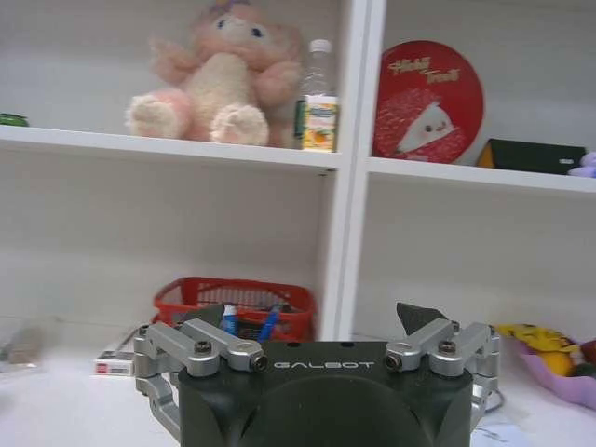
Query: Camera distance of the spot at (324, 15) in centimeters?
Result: approximately 66.7 centimeters
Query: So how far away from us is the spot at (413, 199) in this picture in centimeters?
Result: approximately 70.4 centimeters
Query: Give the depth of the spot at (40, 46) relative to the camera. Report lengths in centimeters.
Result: approximately 67.2 centimeters
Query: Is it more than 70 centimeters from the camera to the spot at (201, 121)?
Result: no
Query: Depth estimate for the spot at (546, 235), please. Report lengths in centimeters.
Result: approximately 70.8 centimeters
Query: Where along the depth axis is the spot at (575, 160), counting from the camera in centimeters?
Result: approximately 60.6 centimeters
